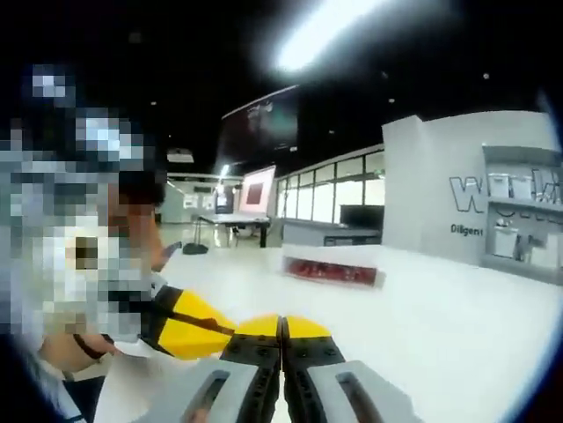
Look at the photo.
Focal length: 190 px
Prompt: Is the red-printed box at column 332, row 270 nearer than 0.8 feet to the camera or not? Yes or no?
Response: No

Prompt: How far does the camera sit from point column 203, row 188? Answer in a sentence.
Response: Point column 203, row 188 is at a depth of 14.4 feet.

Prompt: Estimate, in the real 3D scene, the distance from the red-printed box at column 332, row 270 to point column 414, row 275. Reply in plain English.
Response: Straight-line distance, the red-printed box at column 332, row 270 to point column 414, row 275: 1.0 feet.

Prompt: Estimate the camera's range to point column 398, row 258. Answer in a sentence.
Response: Relative to the camera, point column 398, row 258 sits at a depth of 2.3 feet.

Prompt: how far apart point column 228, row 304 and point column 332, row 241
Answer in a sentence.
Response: A straight line from point column 228, row 304 to point column 332, row 241 would be 7.4 feet long.

